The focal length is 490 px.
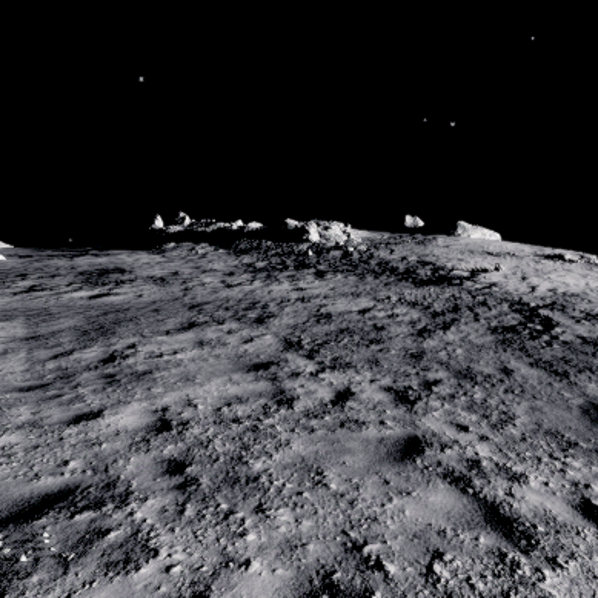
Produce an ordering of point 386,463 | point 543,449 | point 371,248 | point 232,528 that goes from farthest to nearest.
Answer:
point 371,248 > point 543,449 > point 386,463 > point 232,528

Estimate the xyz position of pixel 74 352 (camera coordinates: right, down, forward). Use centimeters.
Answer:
(-470, 111, 1015)

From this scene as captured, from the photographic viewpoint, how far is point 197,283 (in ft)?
71.8

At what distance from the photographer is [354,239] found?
154 ft

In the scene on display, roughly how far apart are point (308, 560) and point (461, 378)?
276 inches

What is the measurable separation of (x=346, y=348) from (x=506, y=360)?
3.60 metres

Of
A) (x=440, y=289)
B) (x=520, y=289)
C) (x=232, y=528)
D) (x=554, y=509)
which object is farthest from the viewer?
(x=520, y=289)

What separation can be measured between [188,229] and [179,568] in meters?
62.0

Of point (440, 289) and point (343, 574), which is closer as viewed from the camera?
point (343, 574)

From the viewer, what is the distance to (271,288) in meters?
21.0

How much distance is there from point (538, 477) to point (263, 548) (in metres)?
3.52

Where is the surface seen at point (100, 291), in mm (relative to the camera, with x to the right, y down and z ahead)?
(-7755, -312, 18868)

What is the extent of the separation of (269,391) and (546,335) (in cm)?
933

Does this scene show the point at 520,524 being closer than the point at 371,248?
Yes

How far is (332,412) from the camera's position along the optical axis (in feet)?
24.5

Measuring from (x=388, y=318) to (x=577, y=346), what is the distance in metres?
5.05

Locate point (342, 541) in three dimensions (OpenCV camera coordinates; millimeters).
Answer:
(323, 1870, 3938)

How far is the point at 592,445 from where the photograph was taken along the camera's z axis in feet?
23.1

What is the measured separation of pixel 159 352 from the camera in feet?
34.6

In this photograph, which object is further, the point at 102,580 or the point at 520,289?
the point at 520,289

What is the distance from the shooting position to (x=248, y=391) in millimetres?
8105

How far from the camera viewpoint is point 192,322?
1357 centimetres

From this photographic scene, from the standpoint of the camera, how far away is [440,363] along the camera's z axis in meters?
10.9
